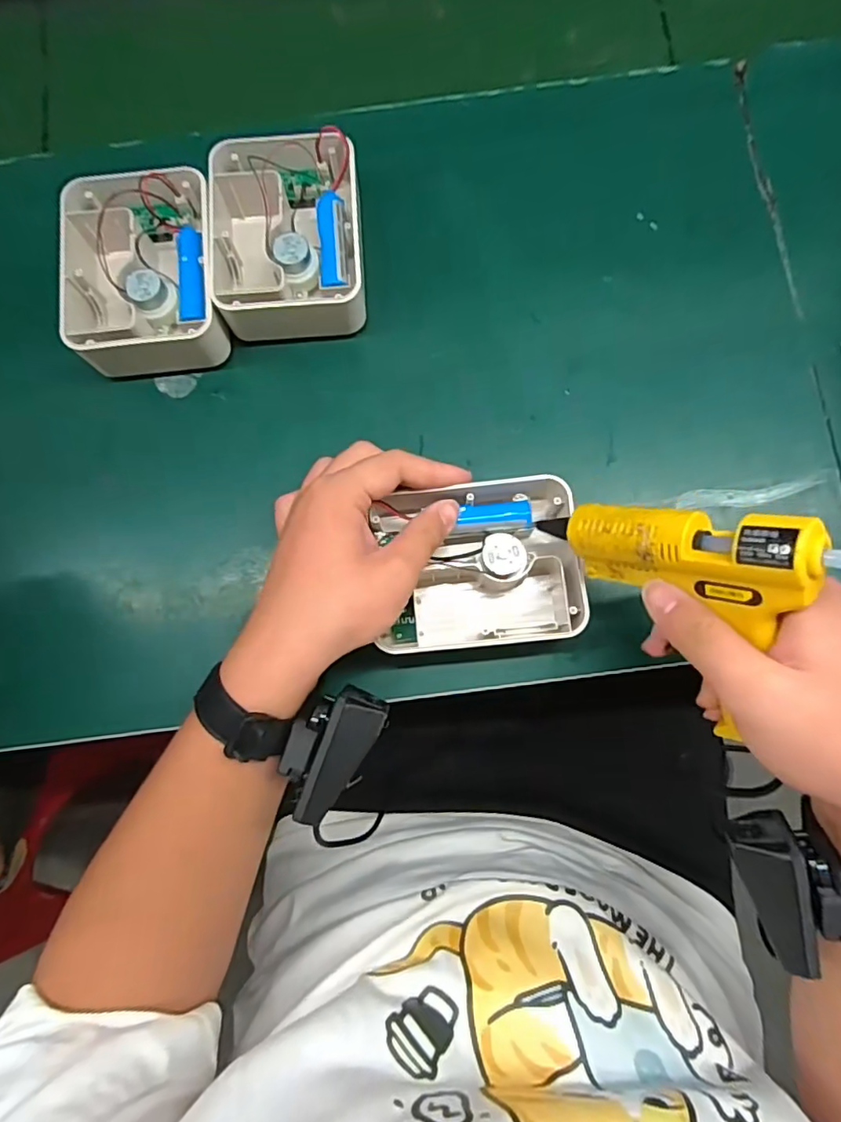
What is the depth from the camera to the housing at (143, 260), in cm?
38.5
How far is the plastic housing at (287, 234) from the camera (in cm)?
38.6
